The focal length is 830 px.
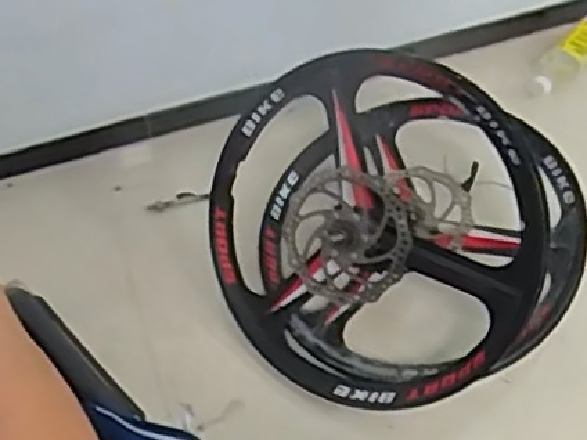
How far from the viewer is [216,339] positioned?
3.527 ft

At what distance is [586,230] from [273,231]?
395mm

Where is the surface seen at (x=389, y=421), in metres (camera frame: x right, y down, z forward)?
(0.118, 0.247, 1.026)

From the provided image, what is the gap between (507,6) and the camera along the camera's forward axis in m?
1.317

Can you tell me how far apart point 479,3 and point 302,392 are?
2.252ft

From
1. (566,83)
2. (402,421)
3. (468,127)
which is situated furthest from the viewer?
(566,83)

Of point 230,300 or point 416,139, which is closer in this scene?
point 230,300

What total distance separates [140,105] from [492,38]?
1.926 ft

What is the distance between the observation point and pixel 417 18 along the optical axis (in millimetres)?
1369

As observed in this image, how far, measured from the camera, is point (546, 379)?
1.054m

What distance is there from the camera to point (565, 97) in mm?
1285

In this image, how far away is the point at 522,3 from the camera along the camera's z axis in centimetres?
131.3

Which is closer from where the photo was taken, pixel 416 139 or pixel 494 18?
pixel 416 139

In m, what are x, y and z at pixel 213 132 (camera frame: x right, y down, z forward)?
(-0.114, -0.126, 1.187)

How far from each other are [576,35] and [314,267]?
60.6cm

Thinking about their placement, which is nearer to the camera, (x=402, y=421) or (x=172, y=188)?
(x=402, y=421)

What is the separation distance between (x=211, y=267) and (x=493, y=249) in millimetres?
363

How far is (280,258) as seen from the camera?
1.092m

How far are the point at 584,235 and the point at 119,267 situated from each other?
23.97 inches

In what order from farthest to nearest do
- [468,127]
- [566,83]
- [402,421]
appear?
[566,83] → [468,127] → [402,421]

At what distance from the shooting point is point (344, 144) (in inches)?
37.14

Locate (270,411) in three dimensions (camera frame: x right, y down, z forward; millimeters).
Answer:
(-28, 239, 1034)

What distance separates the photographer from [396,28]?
1400 mm
